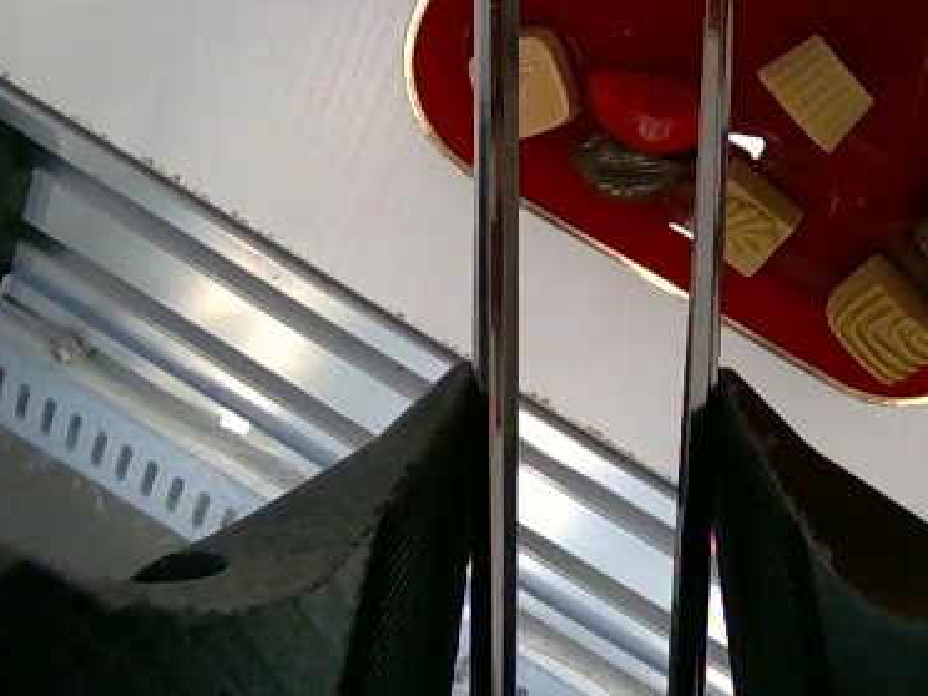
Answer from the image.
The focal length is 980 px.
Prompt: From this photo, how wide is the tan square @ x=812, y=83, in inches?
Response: About 0.6 inches, judging by the image.

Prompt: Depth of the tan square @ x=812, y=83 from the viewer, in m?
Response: I'd say 0.224 metres.

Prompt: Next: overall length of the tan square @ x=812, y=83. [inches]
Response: Somewhere around 0.9 inches.

